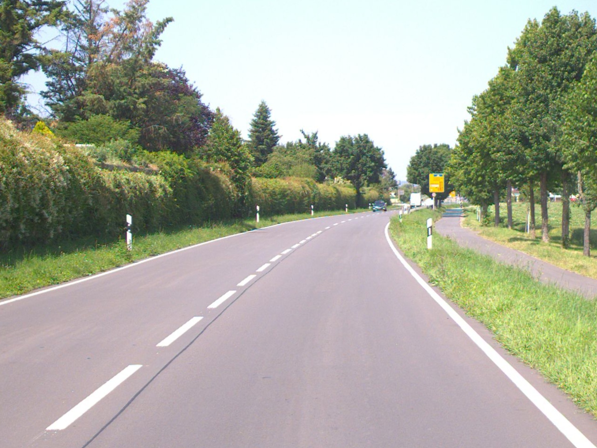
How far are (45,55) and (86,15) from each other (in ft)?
17.1

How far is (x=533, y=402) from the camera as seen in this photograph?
12.1 meters

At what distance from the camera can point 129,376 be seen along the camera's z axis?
1383 cm

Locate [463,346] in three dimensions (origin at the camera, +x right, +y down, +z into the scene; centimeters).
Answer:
(172, 127, 1680)

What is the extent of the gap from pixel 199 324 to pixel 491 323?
353cm

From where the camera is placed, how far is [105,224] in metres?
47.3

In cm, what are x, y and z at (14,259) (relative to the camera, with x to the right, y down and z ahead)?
(-576, 71, 3293)

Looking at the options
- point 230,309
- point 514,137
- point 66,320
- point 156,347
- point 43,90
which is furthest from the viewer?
point 514,137

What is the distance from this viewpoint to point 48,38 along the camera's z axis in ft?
224

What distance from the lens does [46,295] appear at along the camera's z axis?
26.1 m

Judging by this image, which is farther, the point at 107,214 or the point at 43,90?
the point at 43,90

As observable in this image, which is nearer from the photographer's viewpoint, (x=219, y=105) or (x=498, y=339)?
(x=498, y=339)

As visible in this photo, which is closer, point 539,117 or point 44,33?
point 44,33

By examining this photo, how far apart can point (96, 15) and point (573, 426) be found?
60179 millimetres

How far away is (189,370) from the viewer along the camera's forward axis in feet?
47.4

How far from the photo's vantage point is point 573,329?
16.3 metres

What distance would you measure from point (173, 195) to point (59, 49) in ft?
46.5

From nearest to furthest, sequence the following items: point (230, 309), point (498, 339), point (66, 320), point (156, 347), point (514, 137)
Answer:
1. point (156, 347)
2. point (498, 339)
3. point (66, 320)
4. point (230, 309)
5. point (514, 137)

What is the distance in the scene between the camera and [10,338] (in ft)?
58.2

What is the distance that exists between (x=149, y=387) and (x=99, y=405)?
1178 millimetres

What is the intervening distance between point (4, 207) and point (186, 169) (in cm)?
3292

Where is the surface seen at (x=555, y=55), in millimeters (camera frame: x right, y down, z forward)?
(12113, -7863, 75574)

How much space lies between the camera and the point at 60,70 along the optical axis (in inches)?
2882
